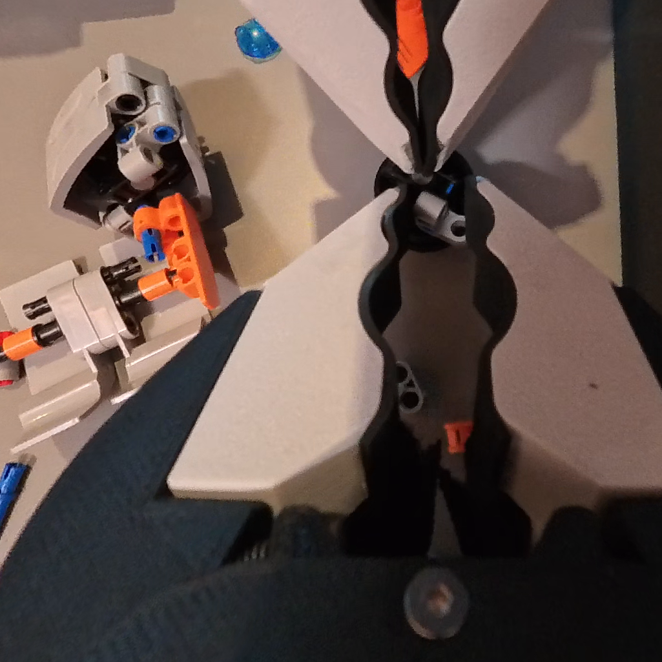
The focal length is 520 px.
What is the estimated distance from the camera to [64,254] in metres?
0.189

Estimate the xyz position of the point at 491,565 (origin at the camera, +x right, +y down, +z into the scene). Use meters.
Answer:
(0.017, 0.023, 0.055)

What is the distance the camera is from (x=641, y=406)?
0.068 m

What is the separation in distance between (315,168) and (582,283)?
0.111 meters

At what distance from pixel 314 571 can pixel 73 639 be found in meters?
0.024

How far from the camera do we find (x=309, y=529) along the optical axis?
6.4 cm

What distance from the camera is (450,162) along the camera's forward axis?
14.3 cm

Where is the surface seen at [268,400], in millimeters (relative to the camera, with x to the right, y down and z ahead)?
(-8, 9, 80)

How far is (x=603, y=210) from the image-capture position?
15.4 cm

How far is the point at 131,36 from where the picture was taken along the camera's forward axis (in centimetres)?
19.1

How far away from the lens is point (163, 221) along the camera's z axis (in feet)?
0.510

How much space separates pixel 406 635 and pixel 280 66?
178 mm

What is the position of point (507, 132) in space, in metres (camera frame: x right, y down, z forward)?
(0.060, -0.068, 0.161)

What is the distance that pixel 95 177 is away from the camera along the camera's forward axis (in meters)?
0.156

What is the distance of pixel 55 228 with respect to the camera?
190 millimetres
